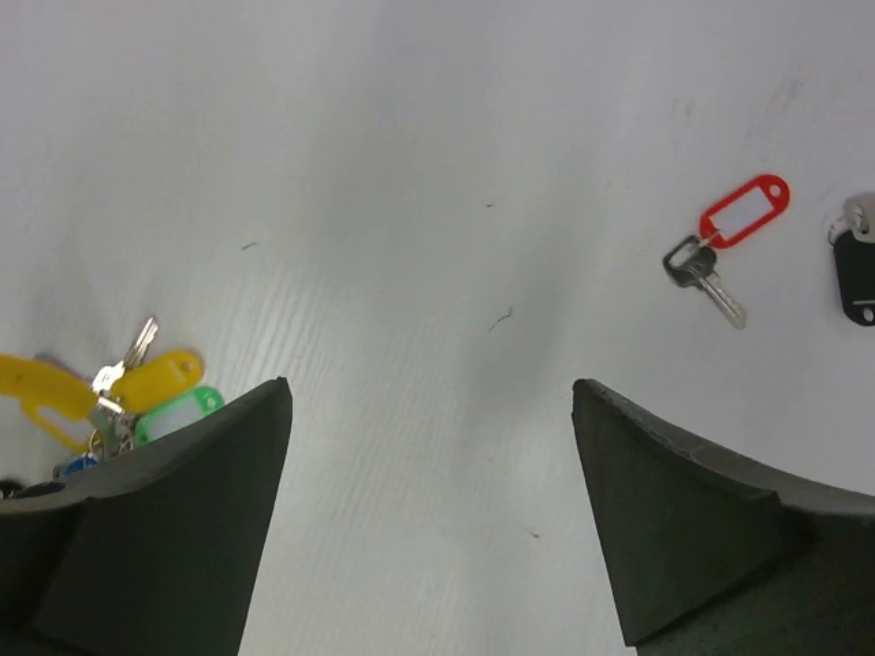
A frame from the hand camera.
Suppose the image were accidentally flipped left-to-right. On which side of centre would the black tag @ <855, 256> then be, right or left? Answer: left
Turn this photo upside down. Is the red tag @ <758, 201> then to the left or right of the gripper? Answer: left
